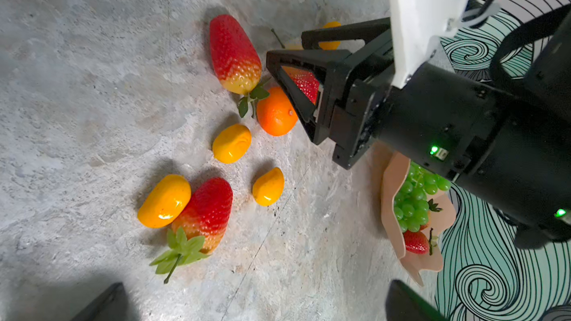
Q: how far do the fingers have to go forward to get to the tangerine located at (276, 113)
Reply in plain English.
A: 164 millimetres more.
Q: Estimate depth: the red strawberry located at (232, 52). Reply in plain English.
A: Estimated at 209 millimetres.
Q: For alignment with the red strawberry located at (232, 52), how much vertical motion in the tool frame does the gripper need? Reply in plain English.
A: Go 48 millimetres up.
Q: hmm, the red strawberry located at (232, 52)... left of my hand or right? Reply in plain English.
A: Confirmed: left.
Q: Which way is the tangerine located at (276, 113), left or right of the gripper jaws? Reply in plain English.
A: Right, I think.
